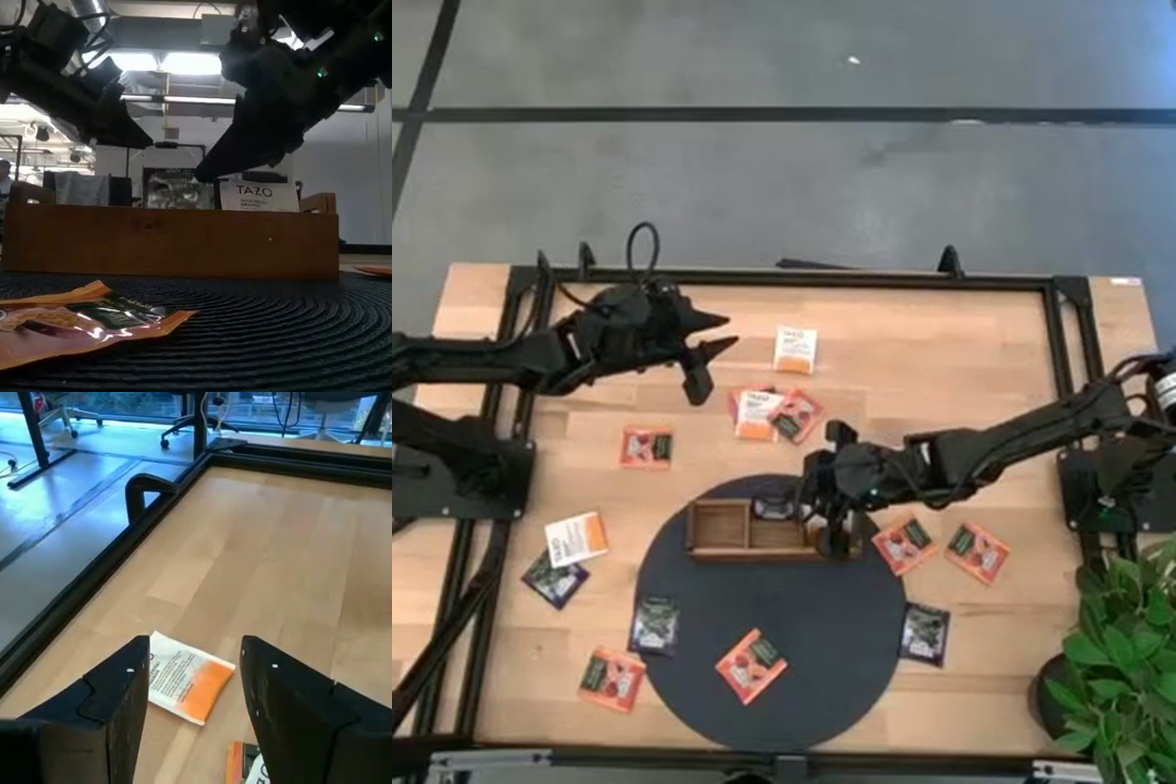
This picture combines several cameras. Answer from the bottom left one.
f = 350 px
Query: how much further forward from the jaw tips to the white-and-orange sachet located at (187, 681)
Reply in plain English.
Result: Around 157 mm forward.
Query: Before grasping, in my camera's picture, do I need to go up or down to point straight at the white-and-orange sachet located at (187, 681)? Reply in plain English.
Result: Move down in the image.
